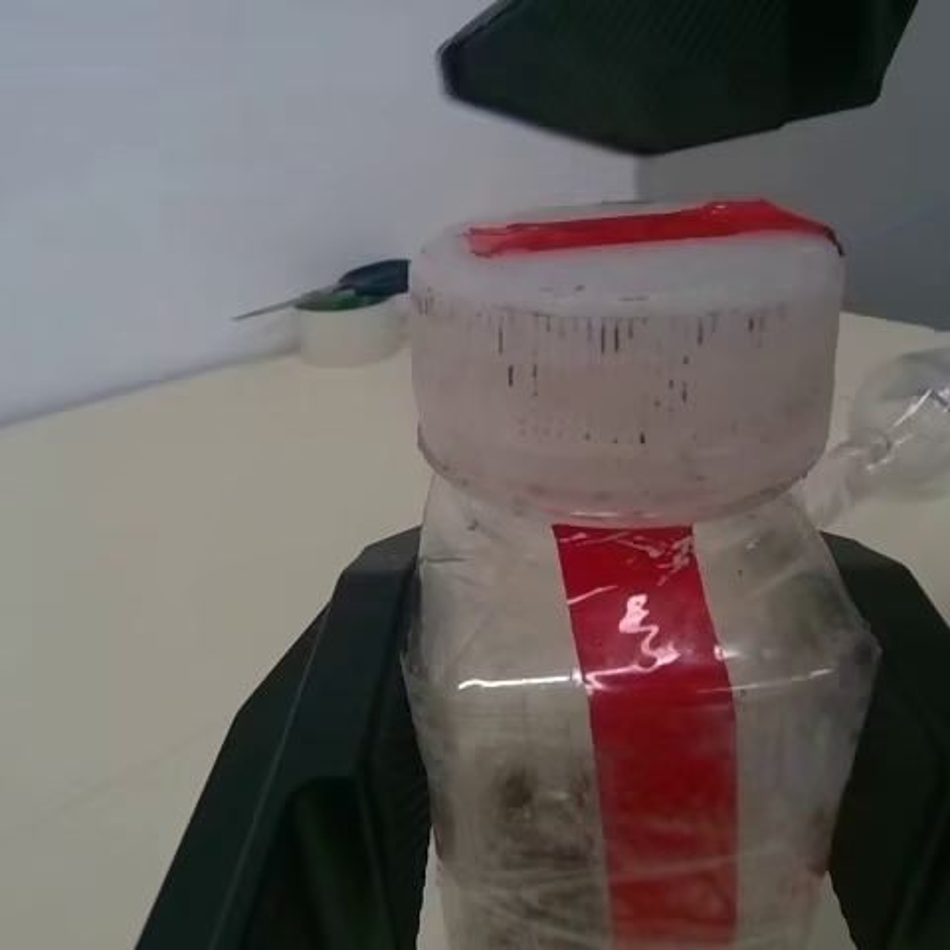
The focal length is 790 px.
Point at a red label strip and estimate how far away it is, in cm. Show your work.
Location: (654, 673)
Opposite edges: (595, 742), (732, 722)
Size in the image = sqrt((732 - 595)^2 + (742 - 722)^2) = 138 px
Physical size ≈ 1.1 cm
Distance from the camera = focal length * physical size / size in the image = 790 * 1.1 / 138 = 6.3 cm
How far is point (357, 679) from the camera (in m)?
0.066
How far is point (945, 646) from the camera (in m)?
0.067
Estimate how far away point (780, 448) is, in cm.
6.4
